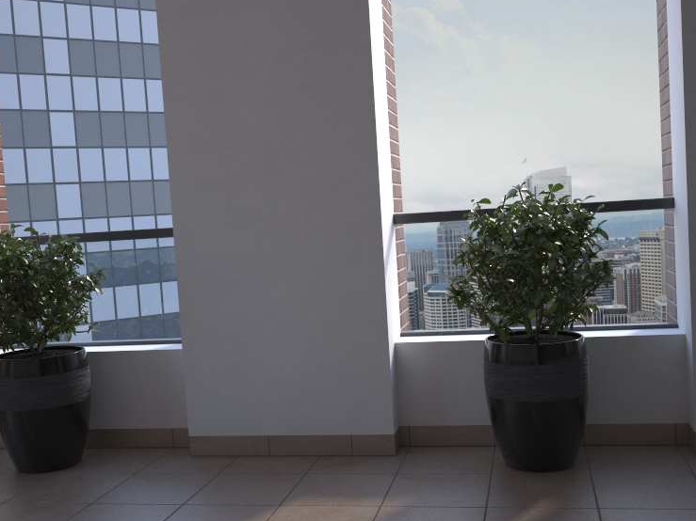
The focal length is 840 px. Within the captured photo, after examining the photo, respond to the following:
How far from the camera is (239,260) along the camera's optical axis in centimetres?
390

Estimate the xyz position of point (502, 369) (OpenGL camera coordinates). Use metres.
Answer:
(0.63, -0.45, -3.40)

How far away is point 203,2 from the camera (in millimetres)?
3856

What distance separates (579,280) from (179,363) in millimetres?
1992

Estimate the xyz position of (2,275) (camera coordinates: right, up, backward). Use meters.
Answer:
(-1.54, -0.07, -3.77)

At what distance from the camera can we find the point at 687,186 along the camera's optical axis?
3457 millimetres

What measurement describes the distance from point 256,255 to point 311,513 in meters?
1.26

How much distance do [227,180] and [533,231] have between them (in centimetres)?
148

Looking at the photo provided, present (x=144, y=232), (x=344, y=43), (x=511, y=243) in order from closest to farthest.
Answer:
(x=511, y=243) < (x=344, y=43) < (x=144, y=232)

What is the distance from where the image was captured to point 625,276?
3.87 m

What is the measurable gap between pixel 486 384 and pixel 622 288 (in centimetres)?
87

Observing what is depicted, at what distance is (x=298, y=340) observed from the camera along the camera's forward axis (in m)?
3.87

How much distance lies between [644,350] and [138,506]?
7.41 feet

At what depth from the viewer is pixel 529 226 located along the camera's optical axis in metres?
3.17

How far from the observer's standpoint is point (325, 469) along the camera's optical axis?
367 cm

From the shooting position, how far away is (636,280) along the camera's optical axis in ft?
12.6

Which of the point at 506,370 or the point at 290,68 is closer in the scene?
the point at 506,370

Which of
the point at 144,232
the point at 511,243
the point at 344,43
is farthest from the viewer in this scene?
the point at 144,232

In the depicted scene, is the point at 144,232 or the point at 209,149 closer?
the point at 209,149

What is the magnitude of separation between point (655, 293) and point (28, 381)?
2.90 metres

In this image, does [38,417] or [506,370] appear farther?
[38,417]

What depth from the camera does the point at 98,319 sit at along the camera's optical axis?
4.46 m

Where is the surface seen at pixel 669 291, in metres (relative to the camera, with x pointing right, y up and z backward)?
(1.49, -0.14, -3.83)
